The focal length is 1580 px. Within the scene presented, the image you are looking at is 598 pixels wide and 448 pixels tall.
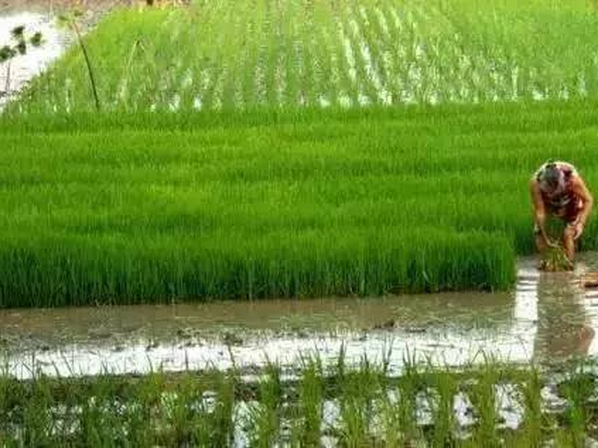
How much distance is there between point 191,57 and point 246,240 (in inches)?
334

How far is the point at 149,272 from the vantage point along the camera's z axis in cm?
655

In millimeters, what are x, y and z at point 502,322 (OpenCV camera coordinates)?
(772, 375, 5983)

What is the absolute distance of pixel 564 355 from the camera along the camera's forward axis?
541 centimetres

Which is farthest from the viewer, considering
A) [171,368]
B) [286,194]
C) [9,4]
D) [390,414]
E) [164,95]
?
[9,4]

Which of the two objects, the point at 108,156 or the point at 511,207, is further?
the point at 108,156

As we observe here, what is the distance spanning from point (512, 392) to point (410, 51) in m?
10.4

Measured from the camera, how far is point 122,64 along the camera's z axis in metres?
14.4

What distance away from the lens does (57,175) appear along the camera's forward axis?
8588 mm

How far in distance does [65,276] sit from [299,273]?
0.97 m

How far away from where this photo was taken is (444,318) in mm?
6086

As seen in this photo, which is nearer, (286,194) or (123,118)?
(286,194)

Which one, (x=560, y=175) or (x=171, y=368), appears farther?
(x=560, y=175)

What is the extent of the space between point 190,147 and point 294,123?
109cm

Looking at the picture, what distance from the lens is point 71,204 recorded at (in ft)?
25.7

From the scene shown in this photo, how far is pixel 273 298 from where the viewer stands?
6.56 meters

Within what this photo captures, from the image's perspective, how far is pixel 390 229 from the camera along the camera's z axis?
22.7 feet

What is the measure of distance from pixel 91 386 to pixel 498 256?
2195 millimetres

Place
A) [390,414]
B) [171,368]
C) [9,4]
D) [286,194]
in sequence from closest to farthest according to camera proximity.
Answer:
1. [390,414]
2. [171,368]
3. [286,194]
4. [9,4]

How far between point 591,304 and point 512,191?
1681 millimetres

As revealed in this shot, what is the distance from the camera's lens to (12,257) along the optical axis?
659cm

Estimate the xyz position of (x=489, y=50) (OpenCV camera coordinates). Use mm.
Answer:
(1773, -1616, 14665)

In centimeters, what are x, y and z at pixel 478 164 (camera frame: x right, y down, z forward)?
(98, -33, 864)
